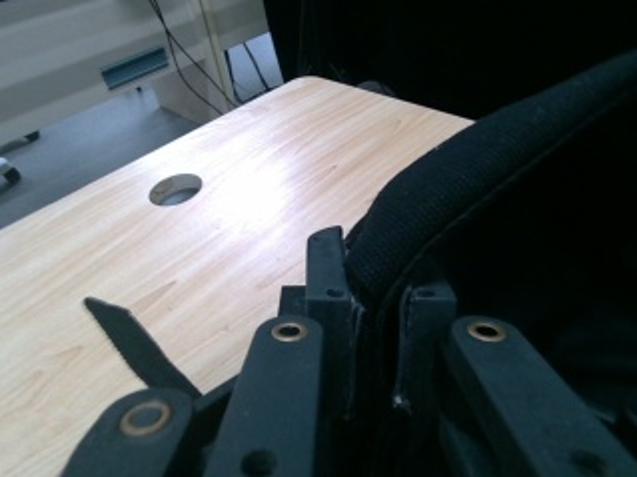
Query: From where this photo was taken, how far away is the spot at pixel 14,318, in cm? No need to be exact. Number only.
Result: 30
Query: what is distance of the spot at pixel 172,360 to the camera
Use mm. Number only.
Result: 255
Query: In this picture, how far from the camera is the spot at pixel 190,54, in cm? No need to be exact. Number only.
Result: 131
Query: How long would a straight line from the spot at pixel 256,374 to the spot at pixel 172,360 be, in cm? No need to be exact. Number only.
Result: 21
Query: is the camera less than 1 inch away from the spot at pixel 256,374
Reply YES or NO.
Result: NO.
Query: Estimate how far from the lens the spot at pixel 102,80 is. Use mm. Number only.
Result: 1178
